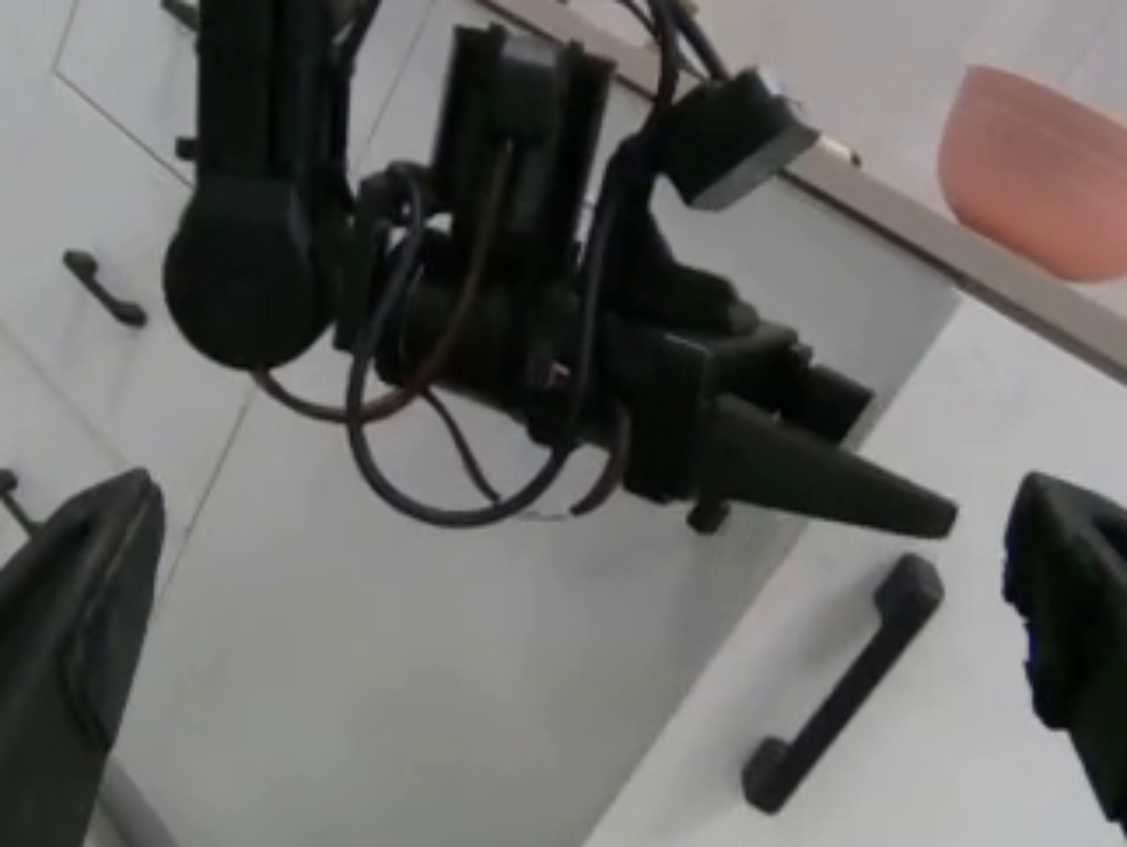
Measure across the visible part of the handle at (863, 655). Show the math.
Physical size ≈ 16.0 cm
Edge pixels: (750, 803), (933, 564)
Size in pixels = √((933 - 750)² + (803 - 564)²) = 301 px
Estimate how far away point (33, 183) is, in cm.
106.2
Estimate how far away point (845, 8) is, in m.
1.17
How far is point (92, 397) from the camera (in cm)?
101.5
